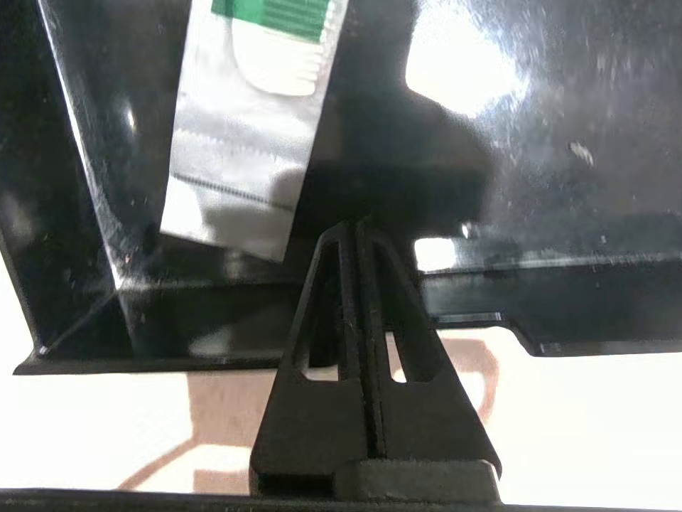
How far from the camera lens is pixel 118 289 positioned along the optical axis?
0.157 meters

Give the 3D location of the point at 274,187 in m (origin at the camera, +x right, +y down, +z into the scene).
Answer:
(-0.022, -0.022, 0.147)

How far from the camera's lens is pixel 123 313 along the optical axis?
144 mm

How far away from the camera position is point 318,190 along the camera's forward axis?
0.148 metres

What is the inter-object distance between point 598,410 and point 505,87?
12.2 cm

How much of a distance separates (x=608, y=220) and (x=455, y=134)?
0.188 feet

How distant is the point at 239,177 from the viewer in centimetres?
14.6

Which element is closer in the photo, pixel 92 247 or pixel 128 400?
pixel 92 247

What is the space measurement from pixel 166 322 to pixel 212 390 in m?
0.048

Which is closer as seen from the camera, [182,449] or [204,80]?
[204,80]

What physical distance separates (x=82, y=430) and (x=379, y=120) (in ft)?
0.560

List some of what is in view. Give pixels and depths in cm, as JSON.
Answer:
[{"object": "glossy black open box", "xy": [73, 284], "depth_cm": 13.8}, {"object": "white green-labelled sachet", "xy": [246, 157], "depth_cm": 14.3}]

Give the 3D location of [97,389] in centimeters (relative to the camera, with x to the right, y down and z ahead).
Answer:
(-9.8, 5.3, 17.6)

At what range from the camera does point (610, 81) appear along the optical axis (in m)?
0.134

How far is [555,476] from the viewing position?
0.182 metres

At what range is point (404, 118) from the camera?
139 mm

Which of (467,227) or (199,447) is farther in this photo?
(199,447)

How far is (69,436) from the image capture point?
0.605 feet
